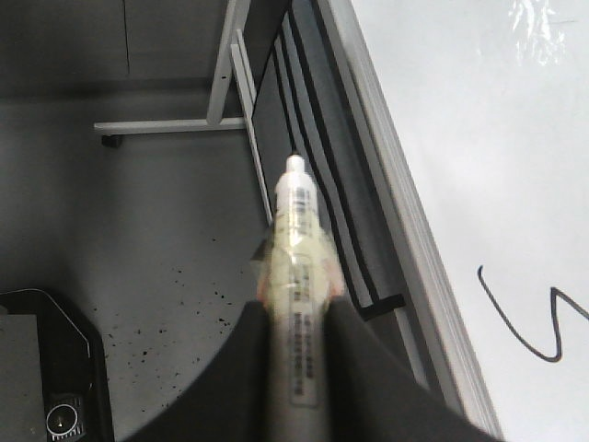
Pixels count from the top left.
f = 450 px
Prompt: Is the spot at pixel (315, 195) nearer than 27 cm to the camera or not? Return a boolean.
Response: true

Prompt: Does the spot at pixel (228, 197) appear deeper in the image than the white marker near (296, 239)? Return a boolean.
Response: true

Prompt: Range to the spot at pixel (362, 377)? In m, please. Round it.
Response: Roughly 0.08 m from the viewpoint.

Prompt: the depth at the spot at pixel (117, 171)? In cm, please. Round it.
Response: Estimated at 114 cm.

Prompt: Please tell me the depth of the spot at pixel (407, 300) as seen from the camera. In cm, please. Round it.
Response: The depth is 41 cm.

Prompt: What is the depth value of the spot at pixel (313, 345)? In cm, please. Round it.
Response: Roughly 10 cm from the viewpoint.

